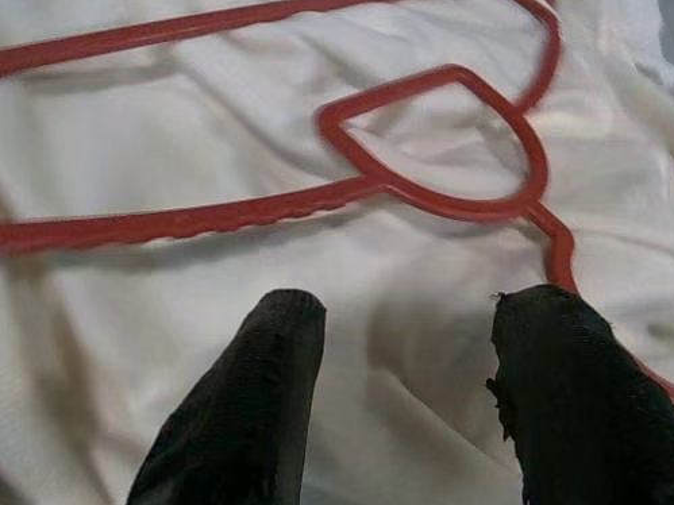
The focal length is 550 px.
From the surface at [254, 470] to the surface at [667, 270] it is 17.3 centimeters.
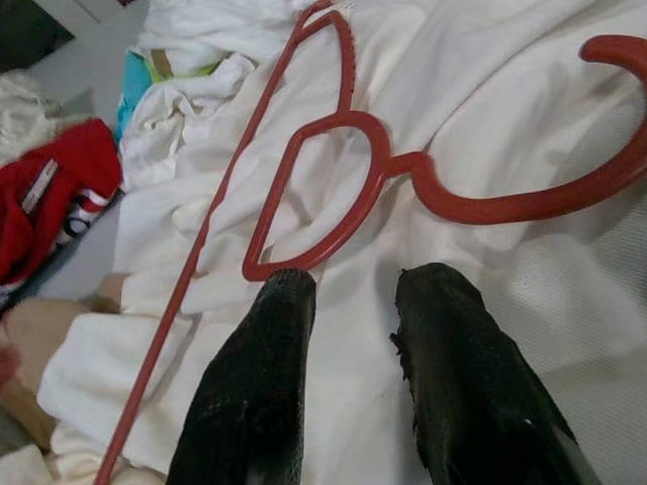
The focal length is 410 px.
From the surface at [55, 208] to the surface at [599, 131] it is 37.0 centimeters.
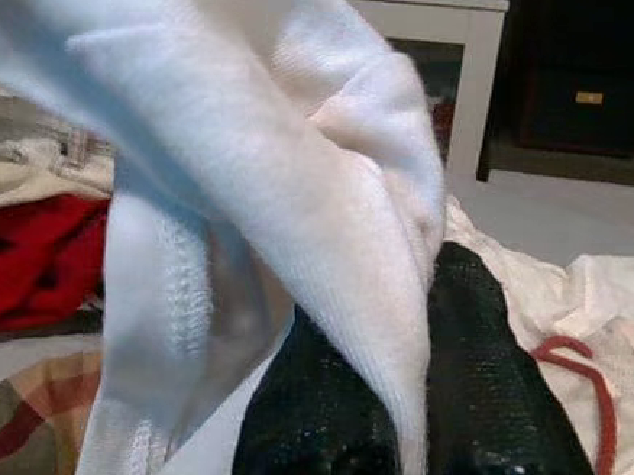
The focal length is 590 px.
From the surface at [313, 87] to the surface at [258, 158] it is 3.3 centimeters.
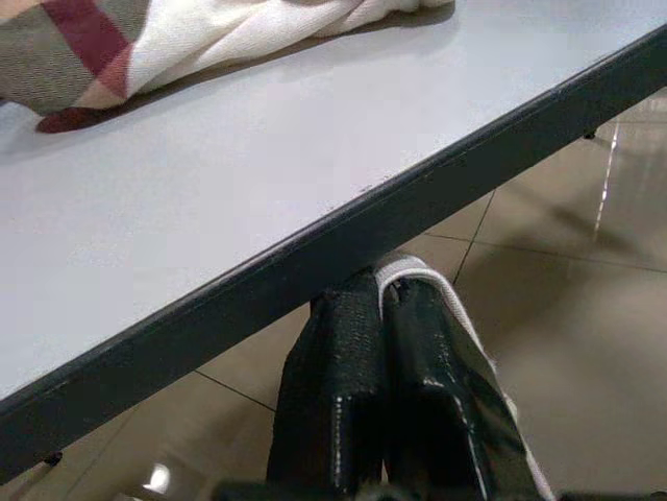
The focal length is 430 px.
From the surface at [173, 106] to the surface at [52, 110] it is 5.1 centimeters.
